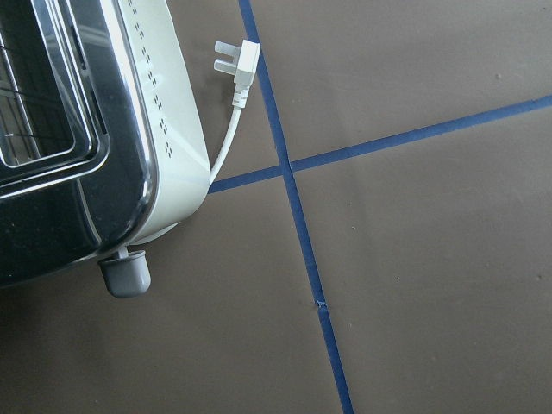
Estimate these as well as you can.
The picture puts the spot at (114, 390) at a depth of 386 millimetres.
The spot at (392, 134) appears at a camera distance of 364 millimetres.
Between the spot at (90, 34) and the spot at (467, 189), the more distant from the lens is the spot at (467, 189).
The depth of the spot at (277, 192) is 369 millimetres.
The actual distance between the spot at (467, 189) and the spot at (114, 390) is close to 383 millimetres.
